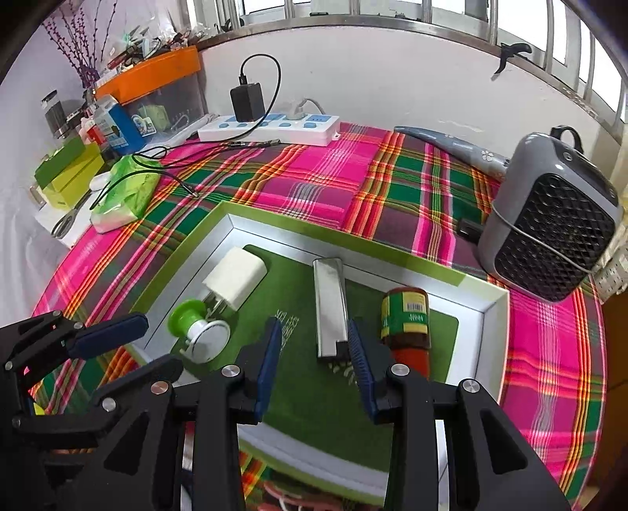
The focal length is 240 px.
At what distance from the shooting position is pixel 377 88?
38.4cm

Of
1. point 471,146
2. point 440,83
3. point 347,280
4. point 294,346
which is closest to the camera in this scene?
point 294,346

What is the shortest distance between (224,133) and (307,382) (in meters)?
0.395

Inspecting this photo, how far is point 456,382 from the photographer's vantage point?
4.99 inches

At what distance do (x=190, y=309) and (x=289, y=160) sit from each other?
0.236m

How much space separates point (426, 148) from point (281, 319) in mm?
328

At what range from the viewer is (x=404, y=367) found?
0.255 ft

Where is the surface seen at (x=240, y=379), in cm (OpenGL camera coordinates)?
(-2.5, -4.0, -7.4)

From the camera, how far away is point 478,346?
0.452 feet

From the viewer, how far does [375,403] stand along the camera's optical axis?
0.068 meters

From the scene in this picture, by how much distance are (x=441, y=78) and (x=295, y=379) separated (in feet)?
1.758

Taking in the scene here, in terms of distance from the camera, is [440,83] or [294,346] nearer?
[294,346]

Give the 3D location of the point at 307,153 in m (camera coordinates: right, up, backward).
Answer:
(-0.006, 0.152, -0.308)

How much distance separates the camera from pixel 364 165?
284 millimetres

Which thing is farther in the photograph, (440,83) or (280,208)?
(440,83)

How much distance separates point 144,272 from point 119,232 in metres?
0.113

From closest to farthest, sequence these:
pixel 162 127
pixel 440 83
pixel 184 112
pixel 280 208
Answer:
pixel 280 208, pixel 440 83, pixel 162 127, pixel 184 112

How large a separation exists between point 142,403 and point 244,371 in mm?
40

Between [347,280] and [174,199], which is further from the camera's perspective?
[174,199]

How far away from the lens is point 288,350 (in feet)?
0.499

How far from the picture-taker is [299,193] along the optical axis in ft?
0.795

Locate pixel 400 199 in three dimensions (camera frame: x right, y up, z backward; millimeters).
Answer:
(93, 68, -237)

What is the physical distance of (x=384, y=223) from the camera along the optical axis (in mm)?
212
